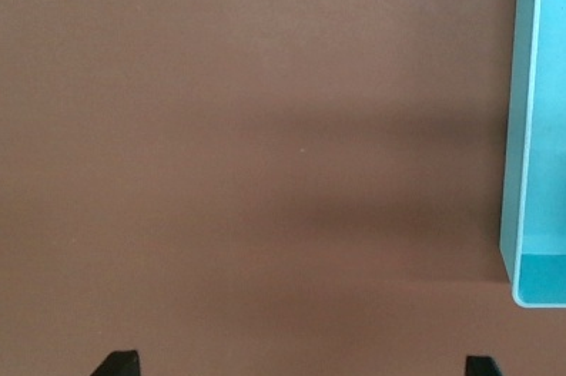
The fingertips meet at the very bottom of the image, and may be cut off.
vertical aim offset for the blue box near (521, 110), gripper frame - 73mm up
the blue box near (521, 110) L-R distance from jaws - 171mm right
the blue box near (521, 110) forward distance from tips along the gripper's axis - 334mm
